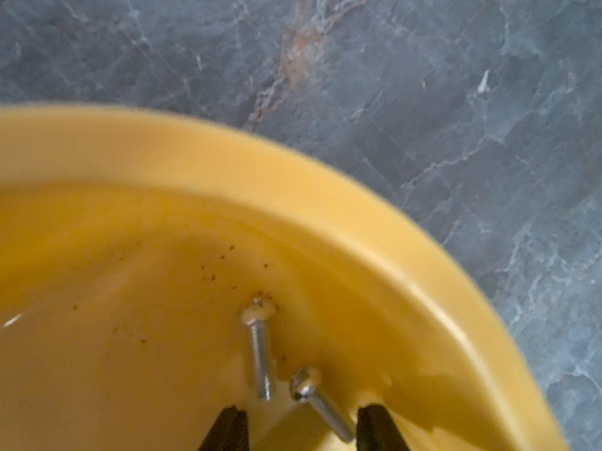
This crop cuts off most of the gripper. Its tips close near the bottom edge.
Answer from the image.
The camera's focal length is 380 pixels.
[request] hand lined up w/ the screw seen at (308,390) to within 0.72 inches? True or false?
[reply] true
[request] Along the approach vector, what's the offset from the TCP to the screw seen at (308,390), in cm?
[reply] 0.6
